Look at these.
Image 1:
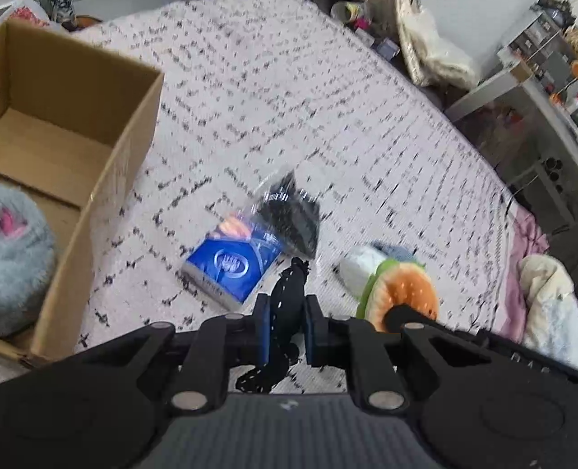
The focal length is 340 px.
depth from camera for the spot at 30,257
13.4 cm
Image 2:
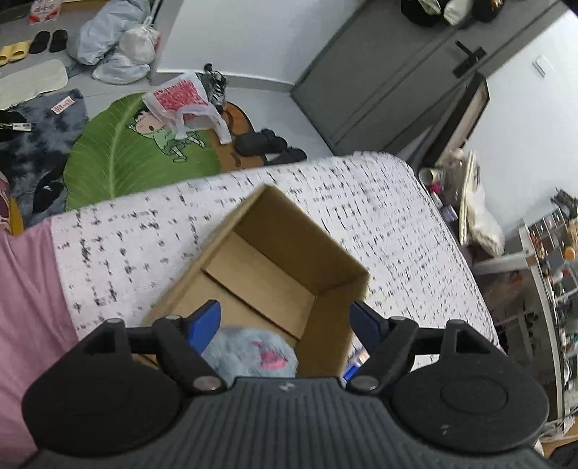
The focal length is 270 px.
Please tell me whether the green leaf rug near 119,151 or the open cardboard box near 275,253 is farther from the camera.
the green leaf rug
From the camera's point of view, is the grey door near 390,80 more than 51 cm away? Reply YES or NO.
YES
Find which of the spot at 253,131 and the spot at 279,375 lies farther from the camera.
the spot at 253,131
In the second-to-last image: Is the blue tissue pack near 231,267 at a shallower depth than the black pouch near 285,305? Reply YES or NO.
NO
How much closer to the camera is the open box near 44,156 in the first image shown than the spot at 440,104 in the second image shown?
76.6 cm
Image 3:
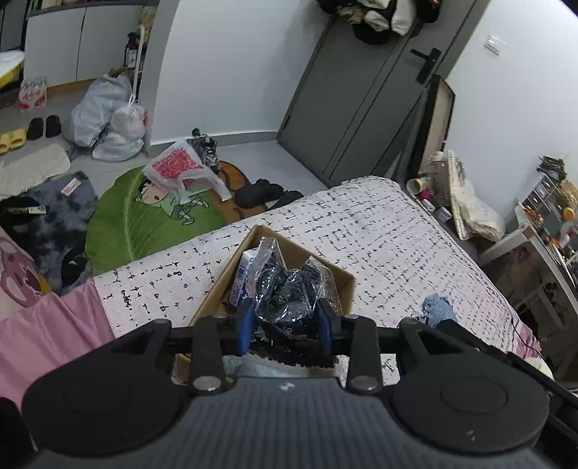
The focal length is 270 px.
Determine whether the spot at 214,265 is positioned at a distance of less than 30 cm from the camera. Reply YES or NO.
NO
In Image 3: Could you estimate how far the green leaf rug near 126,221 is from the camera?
87.8 cm
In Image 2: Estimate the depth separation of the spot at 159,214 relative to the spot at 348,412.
22.2 cm
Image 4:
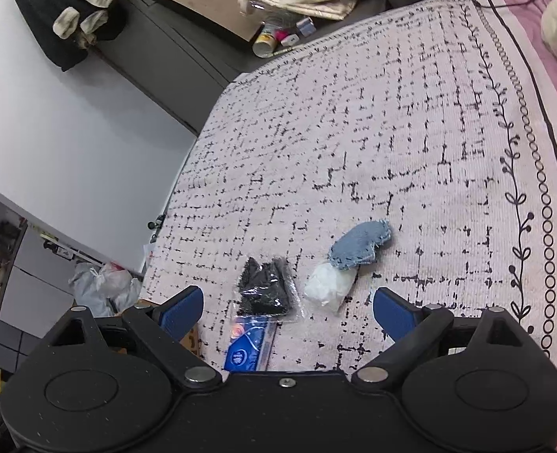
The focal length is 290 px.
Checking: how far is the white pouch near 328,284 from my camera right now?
23.8 cm
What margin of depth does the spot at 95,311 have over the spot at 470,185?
109.6 cm
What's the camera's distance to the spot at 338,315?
24.6 cm
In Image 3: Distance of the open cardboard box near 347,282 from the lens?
34.9 cm
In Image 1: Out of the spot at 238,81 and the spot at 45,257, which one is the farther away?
the spot at 238,81
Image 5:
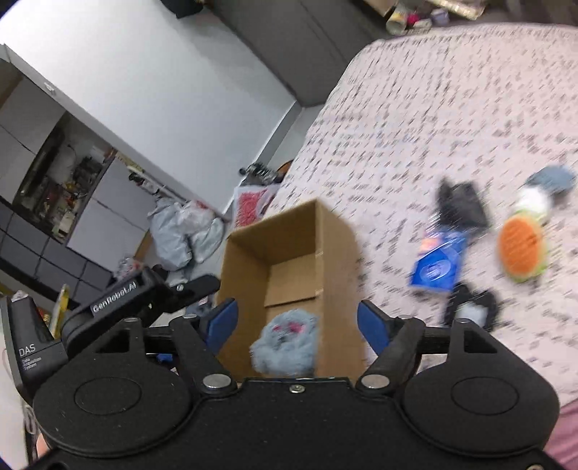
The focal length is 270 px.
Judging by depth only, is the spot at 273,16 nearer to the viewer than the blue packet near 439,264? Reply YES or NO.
NO
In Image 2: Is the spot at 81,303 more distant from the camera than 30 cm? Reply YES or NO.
NO
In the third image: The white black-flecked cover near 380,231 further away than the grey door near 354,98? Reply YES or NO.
NO
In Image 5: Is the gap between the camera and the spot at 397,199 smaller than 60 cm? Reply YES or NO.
YES
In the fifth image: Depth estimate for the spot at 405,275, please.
28.3 cm
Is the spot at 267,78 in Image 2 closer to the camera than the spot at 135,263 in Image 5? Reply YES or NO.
YES
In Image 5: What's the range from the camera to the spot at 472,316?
18.9 cm
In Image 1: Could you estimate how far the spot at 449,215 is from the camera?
43.5 cm
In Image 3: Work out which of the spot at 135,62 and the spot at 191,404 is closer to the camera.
the spot at 191,404
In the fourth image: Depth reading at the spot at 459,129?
23.7 cm
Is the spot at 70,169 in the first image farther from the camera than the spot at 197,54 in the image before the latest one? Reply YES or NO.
NO
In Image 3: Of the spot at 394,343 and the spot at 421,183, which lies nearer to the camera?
the spot at 394,343
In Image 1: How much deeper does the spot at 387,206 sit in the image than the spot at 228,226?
12.2 cm
